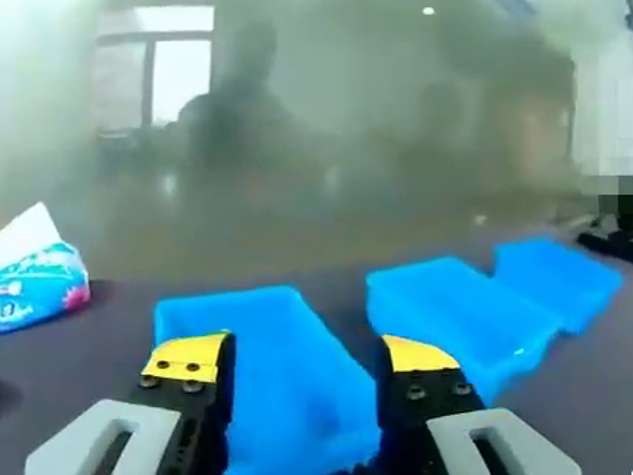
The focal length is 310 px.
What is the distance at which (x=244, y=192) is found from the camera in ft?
1.231

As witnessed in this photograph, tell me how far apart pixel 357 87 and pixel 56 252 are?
0.414 metres

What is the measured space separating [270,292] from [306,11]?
0.333 metres

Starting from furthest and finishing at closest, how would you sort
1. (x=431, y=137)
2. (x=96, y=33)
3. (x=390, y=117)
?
(x=431, y=137), (x=390, y=117), (x=96, y=33)

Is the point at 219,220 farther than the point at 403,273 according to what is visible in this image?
Yes

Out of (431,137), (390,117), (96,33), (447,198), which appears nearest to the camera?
(96,33)

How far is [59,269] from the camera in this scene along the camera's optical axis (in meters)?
0.235

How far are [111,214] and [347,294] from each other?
302mm

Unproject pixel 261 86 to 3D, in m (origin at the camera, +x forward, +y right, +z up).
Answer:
(0.335, -0.065, 0.178)

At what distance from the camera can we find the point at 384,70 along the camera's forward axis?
0.383m

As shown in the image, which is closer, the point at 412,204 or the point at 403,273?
the point at 403,273

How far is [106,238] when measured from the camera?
1.074ft

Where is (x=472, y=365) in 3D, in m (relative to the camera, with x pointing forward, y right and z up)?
(0.179, 0.104, -0.088)

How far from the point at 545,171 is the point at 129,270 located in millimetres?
873

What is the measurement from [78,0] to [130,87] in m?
0.149

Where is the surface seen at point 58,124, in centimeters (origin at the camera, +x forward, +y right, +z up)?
(25.6, -30.4, 12.3)

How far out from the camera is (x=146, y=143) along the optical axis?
0.310 meters

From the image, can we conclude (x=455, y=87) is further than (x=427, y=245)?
No

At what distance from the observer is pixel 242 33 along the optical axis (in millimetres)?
302

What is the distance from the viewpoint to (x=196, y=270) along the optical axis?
387 millimetres

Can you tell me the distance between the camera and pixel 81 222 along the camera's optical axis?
0.307 metres

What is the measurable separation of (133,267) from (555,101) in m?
0.938

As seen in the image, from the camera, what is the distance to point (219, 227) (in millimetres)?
379
